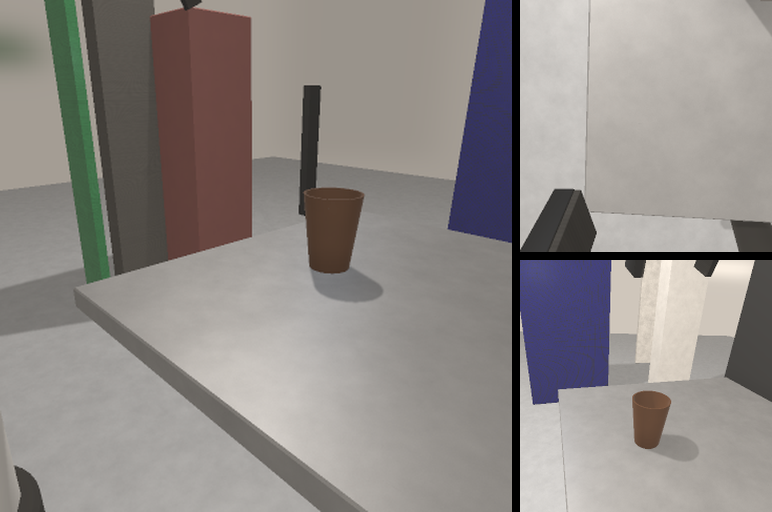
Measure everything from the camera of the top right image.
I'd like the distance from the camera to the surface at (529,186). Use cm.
Its depth is about 119.8 cm.

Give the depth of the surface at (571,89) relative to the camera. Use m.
Depth: 1.126 m.

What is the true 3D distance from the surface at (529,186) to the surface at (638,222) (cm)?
Best guess: 33.5 cm.

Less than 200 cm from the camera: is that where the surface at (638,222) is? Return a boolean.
true

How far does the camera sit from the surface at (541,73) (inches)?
It's about 44.3 in away.

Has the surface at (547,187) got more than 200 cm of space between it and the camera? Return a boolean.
false

